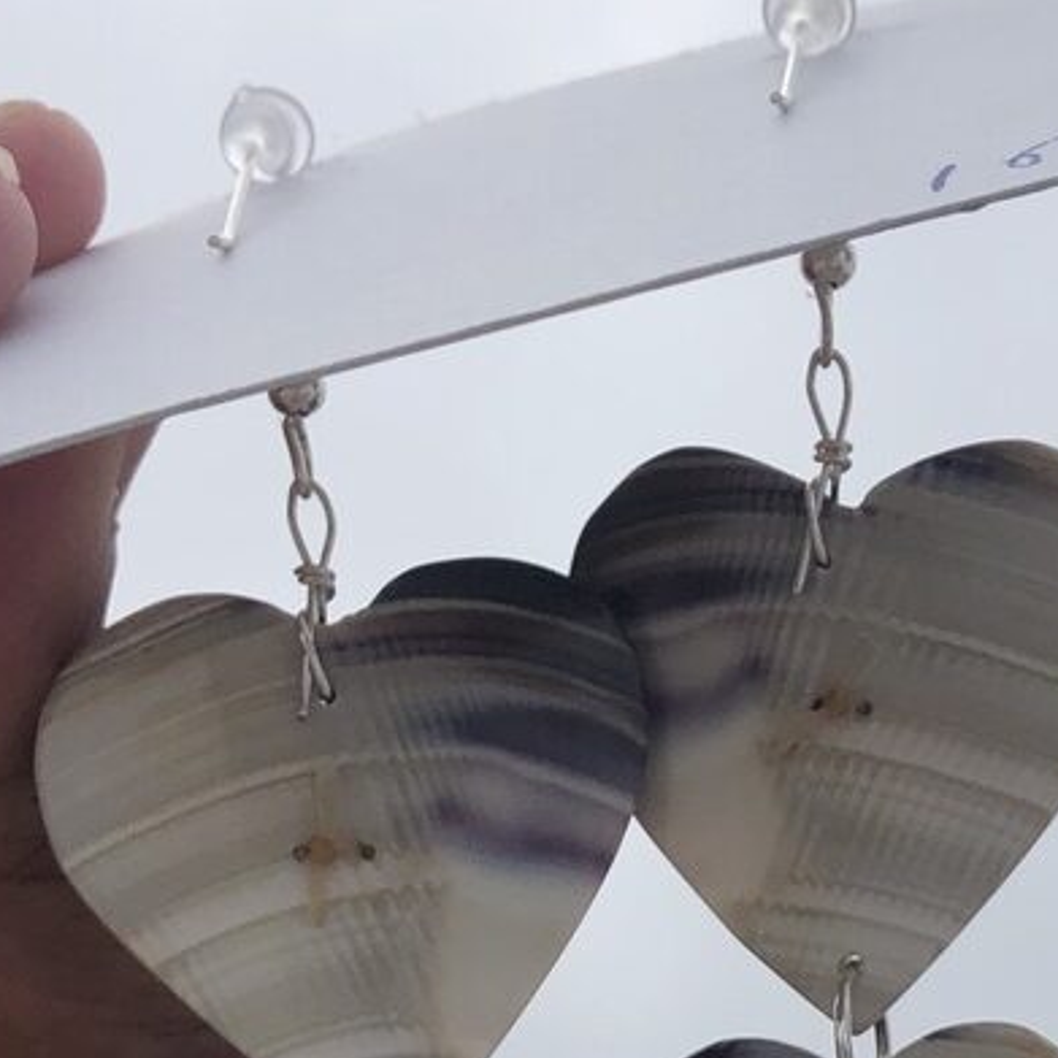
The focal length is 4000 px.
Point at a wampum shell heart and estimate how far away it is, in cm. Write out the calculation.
Location: (353, 821)
Endpoints: (69, 878), (637, 764)
Apparent size = √((637 − 69)² + (878 − 764)²) = 579 px
True size ≈ 2.5 cm
Distance = focal length × true size ÷ apparent size = 4000 × 2.5 ÷ 579 = 17.3 cm
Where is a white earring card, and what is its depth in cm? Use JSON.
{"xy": [623, 201], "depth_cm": 15.6}
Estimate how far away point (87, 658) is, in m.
0.174
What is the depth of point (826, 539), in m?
0.178
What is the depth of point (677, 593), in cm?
17.9
